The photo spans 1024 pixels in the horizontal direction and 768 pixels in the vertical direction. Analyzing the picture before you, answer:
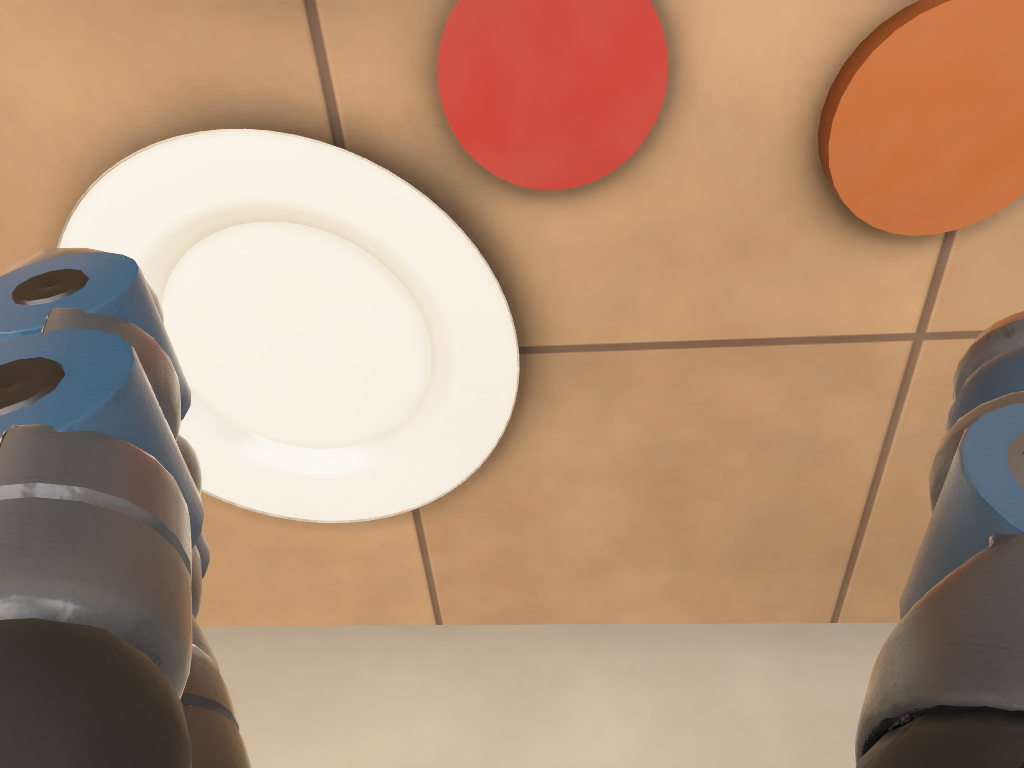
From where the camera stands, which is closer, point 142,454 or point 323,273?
point 142,454

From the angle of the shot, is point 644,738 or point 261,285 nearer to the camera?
point 261,285

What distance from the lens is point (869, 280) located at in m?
0.331

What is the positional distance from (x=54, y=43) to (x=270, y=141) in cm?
9.3

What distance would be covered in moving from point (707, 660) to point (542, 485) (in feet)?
1.292

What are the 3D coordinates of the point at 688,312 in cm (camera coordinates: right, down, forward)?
(8.4, -3.4, 34.5)

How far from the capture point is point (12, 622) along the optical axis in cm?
5.1

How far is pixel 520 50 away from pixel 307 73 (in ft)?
0.287

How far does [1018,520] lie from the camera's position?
6.8cm

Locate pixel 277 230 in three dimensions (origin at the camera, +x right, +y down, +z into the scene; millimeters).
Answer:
(-104, -68, 324)

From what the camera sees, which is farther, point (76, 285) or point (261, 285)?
point (261, 285)

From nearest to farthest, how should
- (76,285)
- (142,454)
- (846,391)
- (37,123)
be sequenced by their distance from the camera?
(142,454)
(76,285)
(37,123)
(846,391)

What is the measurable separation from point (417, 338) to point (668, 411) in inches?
5.32

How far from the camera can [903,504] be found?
1.346ft

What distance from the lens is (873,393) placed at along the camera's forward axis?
367mm

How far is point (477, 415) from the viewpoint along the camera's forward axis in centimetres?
36.6

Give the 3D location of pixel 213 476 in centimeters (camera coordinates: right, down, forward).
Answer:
(-16.4, 5.1, 39.9)

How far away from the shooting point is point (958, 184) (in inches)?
11.38

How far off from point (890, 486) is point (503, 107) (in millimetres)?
295

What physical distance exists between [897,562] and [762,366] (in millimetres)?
177

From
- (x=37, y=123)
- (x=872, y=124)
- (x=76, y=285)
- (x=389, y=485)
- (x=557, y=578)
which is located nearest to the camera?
(x=76, y=285)

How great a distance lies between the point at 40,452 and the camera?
0.207 feet

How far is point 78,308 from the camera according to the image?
0.287 feet
